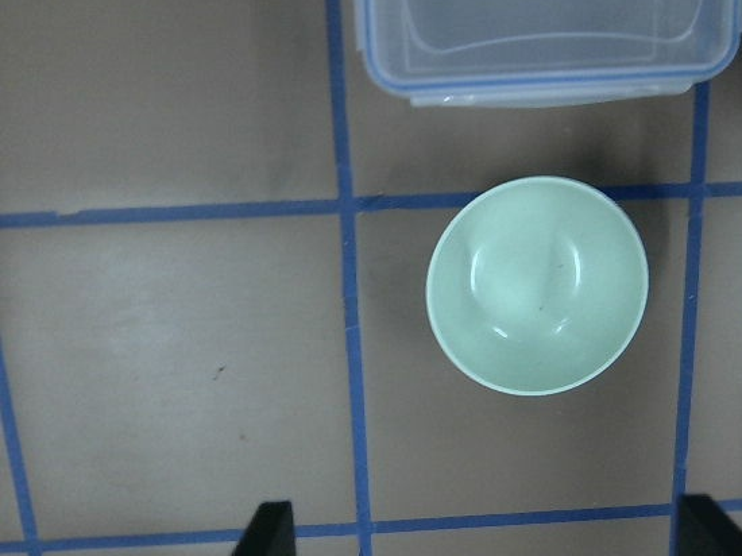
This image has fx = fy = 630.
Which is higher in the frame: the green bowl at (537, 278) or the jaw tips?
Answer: The green bowl at (537, 278) is higher in the frame.
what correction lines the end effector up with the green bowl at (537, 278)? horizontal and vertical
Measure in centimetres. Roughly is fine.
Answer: The gripper is lined up with the green bowl once it moves 6 cm to the right and 3 cm up.
